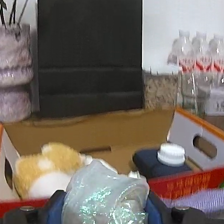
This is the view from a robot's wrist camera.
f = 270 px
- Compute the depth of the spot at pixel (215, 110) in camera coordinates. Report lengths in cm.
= 71.8
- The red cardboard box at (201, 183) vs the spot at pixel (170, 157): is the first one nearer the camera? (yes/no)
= Yes
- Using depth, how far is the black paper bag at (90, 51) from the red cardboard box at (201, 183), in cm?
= 44.0
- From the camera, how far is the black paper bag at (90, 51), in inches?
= 25.0
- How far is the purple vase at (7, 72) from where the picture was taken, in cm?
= 59.5
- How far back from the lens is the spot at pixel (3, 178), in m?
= 0.293
